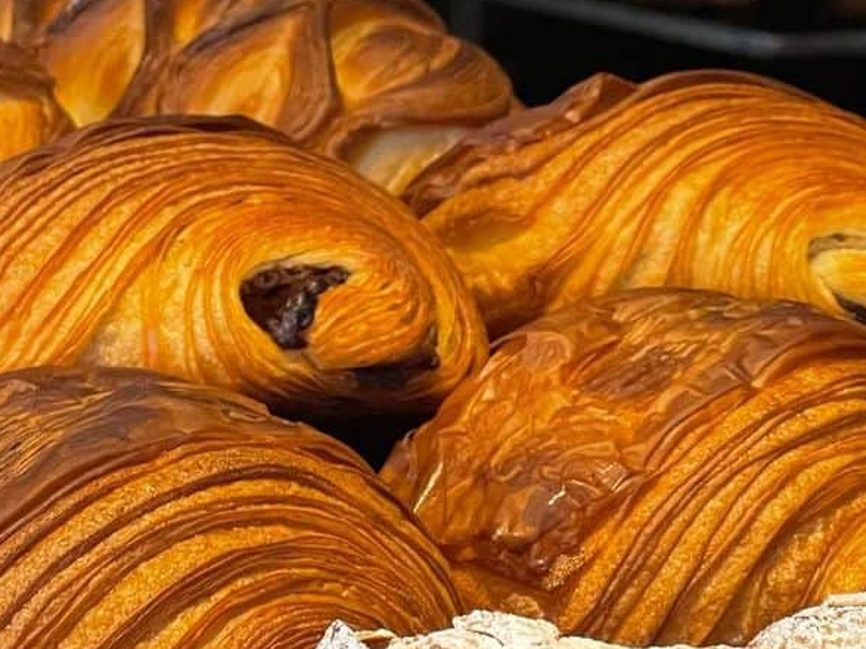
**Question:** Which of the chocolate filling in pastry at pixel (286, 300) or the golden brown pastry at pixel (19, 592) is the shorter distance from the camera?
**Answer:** The golden brown pastry.

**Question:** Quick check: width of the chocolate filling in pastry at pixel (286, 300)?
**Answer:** Roughly 1.9cm.

